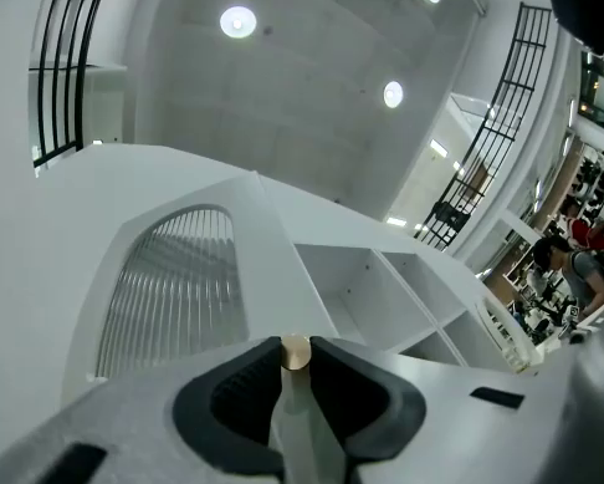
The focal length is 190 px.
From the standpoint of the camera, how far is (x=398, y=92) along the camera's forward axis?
315.4 cm

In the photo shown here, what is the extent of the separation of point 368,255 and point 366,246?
0.037 m

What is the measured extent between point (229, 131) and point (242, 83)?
1.075 meters

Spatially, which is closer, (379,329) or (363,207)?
(379,329)

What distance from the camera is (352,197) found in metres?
5.726

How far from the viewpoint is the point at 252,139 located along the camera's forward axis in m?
4.011

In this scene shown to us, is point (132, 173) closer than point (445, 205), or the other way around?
point (132, 173)

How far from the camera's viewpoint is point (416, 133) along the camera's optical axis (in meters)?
4.013

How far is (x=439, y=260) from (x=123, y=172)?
8.858ft

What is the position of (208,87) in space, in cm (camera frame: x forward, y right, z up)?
(296.1, -188.2, 319.7)

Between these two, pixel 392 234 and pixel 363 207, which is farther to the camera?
pixel 363 207

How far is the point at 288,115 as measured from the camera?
3.853 m

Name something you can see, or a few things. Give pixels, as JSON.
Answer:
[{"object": "brass knob", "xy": [293, 353]}]

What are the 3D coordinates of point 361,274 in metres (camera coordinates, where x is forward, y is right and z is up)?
(0.652, 0.212, -0.115)

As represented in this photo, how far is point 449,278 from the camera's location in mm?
1343

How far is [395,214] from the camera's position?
5.510 meters

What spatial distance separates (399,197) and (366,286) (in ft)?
17.740

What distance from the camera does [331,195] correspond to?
219.33 inches
